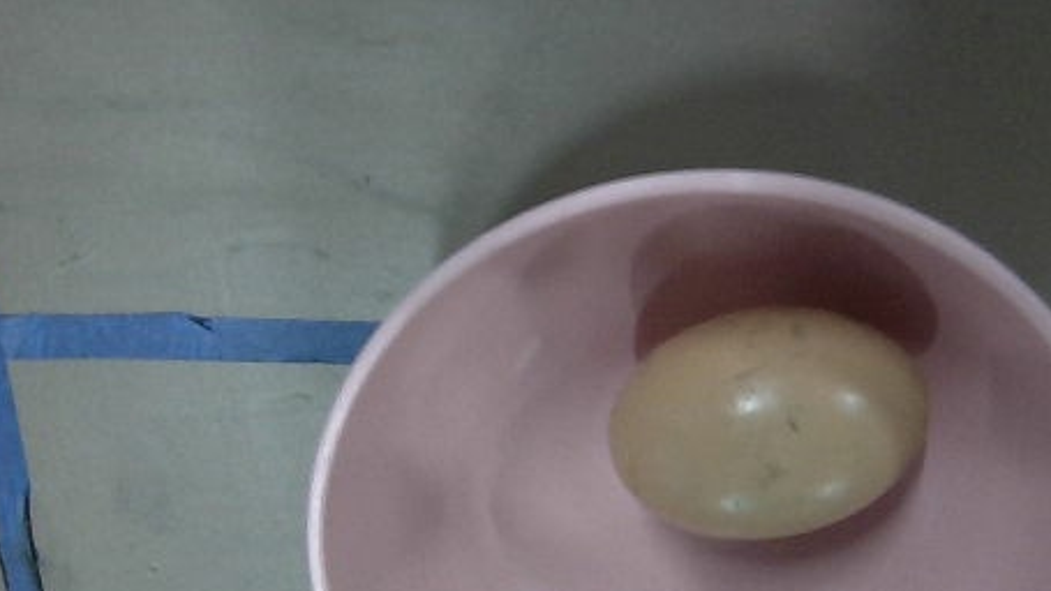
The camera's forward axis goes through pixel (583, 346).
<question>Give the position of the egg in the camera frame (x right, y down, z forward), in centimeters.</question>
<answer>[3.4, 1.3, 19.4]</answer>
